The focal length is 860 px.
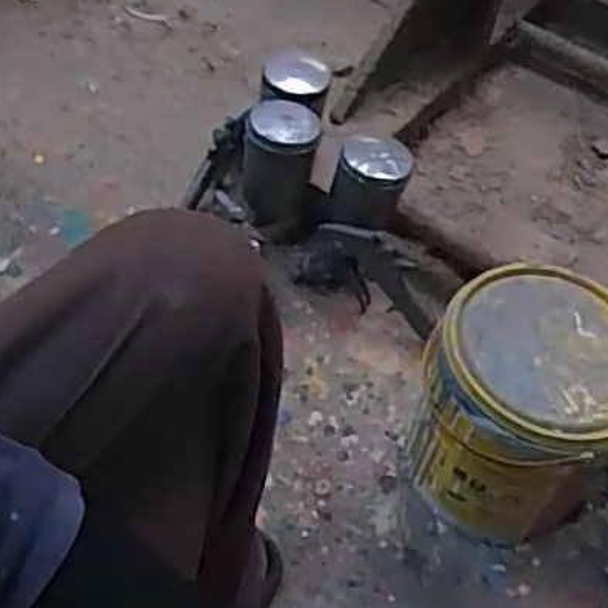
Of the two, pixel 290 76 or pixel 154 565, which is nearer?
pixel 154 565

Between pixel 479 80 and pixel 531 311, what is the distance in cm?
60.2

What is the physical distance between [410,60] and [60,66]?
48.9 centimetres

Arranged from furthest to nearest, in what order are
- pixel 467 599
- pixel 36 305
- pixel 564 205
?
pixel 564 205 > pixel 467 599 > pixel 36 305

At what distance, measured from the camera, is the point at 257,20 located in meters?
1.298

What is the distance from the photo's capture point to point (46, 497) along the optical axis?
39.6cm

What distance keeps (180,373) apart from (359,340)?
0.538 meters

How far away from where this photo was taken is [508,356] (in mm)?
712

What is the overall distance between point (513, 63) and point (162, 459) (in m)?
1.042

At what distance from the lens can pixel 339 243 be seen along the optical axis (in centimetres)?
92.6

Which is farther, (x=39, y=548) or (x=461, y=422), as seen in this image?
(x=461, y=422)

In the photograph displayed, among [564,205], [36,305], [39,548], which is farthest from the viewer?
[564,205]

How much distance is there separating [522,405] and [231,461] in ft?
1.010

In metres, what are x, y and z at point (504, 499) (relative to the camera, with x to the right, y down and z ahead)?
(0.174, 0.169, 0.757)

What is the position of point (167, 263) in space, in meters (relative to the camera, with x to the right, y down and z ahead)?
(-0.069, -0.020, 0.439)

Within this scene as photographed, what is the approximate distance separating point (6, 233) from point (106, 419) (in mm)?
638

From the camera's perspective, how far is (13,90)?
1162 millimetres

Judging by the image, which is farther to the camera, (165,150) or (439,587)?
(165,150)

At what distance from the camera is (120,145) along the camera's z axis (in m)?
1.105

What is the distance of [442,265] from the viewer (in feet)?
3.443

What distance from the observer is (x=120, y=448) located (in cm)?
42.4

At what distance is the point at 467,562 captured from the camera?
2.670 feet

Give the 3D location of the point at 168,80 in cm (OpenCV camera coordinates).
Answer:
(-18.9, -31.2, 119.8)
